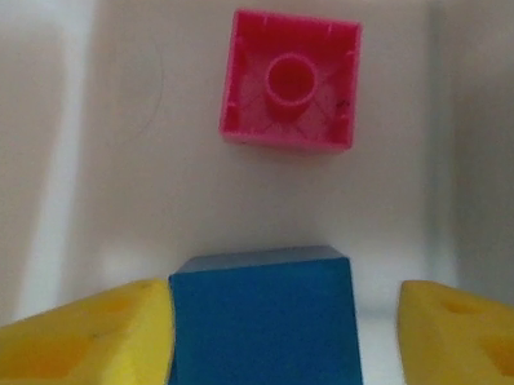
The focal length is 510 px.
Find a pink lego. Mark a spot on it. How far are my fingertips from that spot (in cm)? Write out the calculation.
Where the fingertips would meet: pixel (282, 304), depth ≈ 9.4 cm
Pink lego: pixel (293, 63), depth ≈ 12.6 cm
Forward = object depth - fingertip depth = 12.6 - 9.4 = 3.2 cm
Right of the fingertips ≈ 0.3 cm
Down from the fingertips ≈ -4.7 cm
Straight-line distance = √(forward² + right² + down²) = √(3.2² + 0.3² + (-4.7)²) = 5.7 cm
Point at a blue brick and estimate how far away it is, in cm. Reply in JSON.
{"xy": [267, 333], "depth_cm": 10.8}
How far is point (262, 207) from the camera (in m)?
0.14
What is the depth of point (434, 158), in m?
0.14
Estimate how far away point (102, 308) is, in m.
0.08
